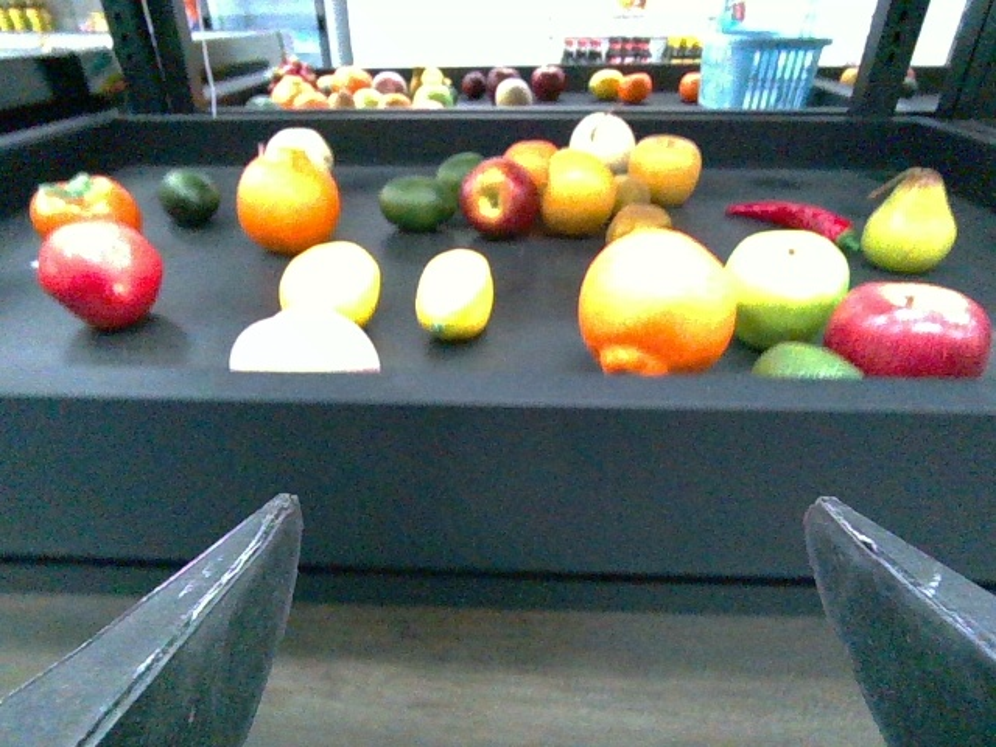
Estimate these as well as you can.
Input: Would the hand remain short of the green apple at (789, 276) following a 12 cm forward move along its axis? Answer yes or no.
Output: Yes
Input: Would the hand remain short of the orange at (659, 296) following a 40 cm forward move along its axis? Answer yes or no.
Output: No
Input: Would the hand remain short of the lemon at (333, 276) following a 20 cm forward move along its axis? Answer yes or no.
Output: Yes
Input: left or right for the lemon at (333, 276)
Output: I'm going with left.
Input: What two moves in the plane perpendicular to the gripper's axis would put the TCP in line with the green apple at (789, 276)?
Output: Shift 17.6 cm to the right and 6.8 cm down.
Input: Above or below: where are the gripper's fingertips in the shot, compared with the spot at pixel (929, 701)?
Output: The gripper's fingertips appear above the spot at pixel (929, 701) in the shot.
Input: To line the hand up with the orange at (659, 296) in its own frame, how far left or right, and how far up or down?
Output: Aligning the claw with the orange at (659, 296) in gripper coordinates takes 7.9 cm to the right and 6.0 cm down.
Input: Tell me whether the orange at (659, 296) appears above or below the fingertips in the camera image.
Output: The orange at (659, 296) appears above the fingertips in the camera image.
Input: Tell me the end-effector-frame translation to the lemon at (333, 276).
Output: In the gripper frame, the offset from the fingertips to the lemon at (333, 276) is 12.8 cm to the left, 8.9 cm down and 35.0 cm forward.
